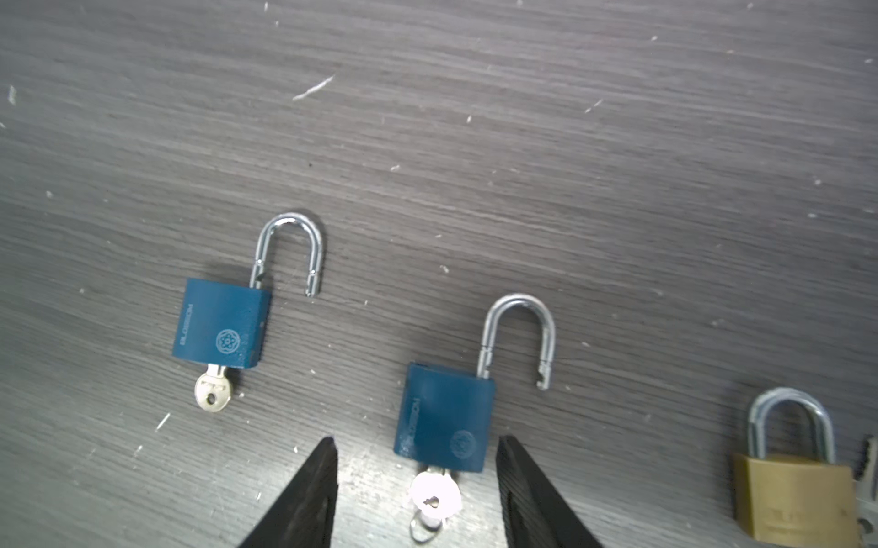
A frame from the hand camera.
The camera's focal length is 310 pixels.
1. After a quarter turn to the right, which edge would the silver key at [211, 387] be closer to, the top or bottom?
Top
2. Sweeping a sheet leftward across the whole view, which ends up covered first: the silver key at [211, 387] or the steel shackle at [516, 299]?
The steel shackle
